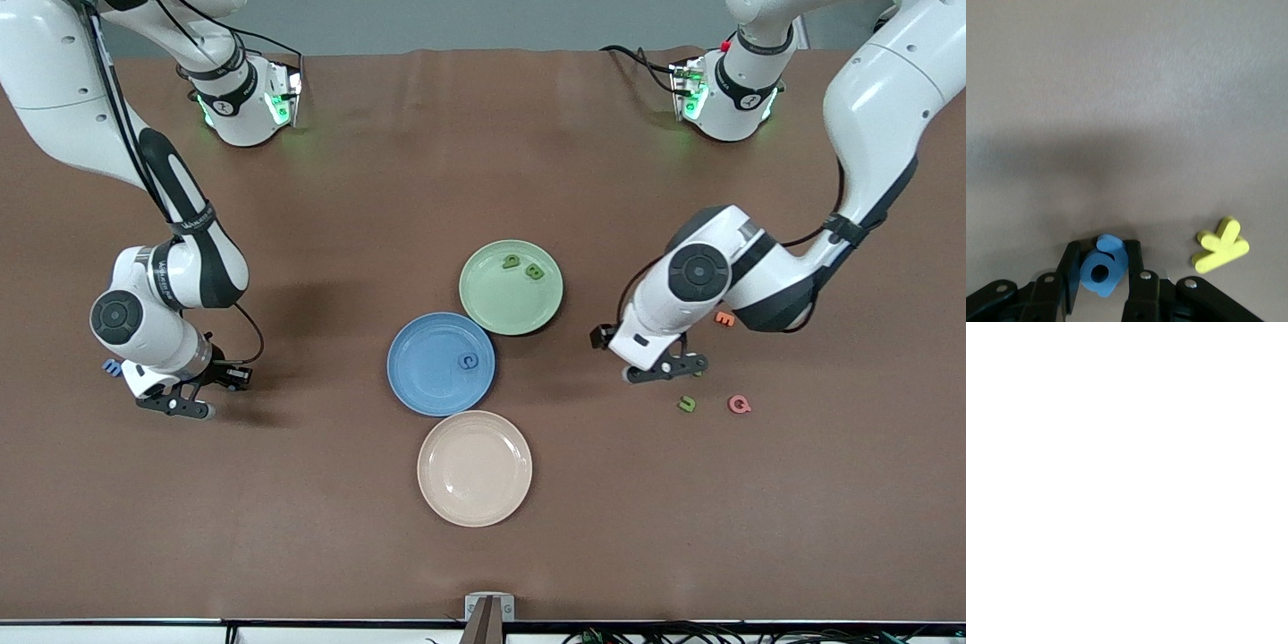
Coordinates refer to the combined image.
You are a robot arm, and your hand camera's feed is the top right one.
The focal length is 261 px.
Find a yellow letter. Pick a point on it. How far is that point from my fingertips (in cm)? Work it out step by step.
Where the fingertips would meet: pixel (1103, 256), depth ≈ 16.4 cm
Yellow letter: pixel (1221, 245), depth ≈ 14.8 cm
Forward = object depth - fingertip depth = 14.8 - 16.4 = -1.6 cm
Right of the fingertips ≈ 6.9 cm
Down from the fingertips ≈ -1.2 cm
Straight-line distance = sqrt(forward^2 + right^2 + down^2) = sqrt((-1.6)^2 + 6.9^2 + (-1.2)^2) = 7.2 cm
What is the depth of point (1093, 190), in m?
0.150
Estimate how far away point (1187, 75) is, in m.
0.141
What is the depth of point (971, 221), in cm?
15.3
